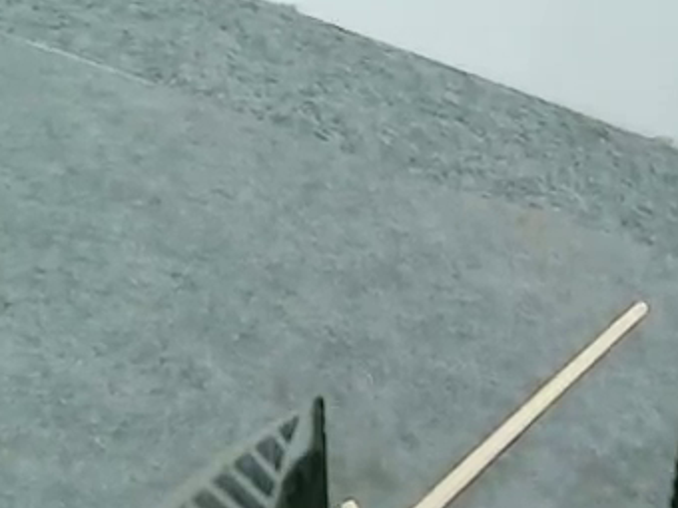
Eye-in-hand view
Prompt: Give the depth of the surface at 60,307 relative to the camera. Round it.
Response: approx. 22 cm

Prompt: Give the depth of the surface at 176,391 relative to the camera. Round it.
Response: approx. 21 cm

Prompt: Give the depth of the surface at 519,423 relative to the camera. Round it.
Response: approx. 24 cm

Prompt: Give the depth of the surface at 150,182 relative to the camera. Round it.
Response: approx. 25 cm

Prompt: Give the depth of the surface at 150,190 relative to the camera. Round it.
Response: approx. 25 cm

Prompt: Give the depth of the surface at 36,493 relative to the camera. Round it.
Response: approx. 19 cm

